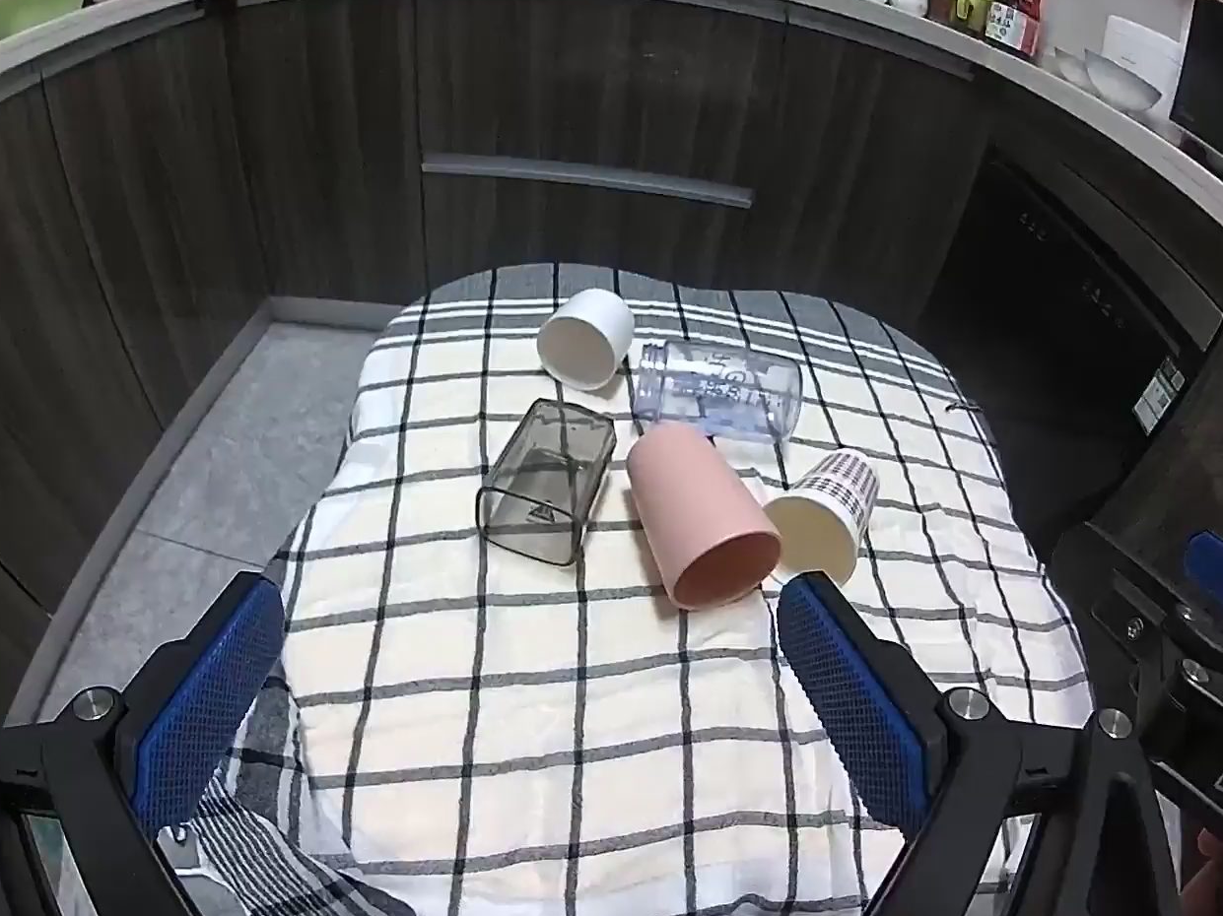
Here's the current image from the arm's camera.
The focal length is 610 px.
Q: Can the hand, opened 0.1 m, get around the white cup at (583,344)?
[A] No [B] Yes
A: B
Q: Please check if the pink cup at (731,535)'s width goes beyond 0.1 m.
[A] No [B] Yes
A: A
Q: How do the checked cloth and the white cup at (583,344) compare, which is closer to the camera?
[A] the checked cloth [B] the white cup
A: A
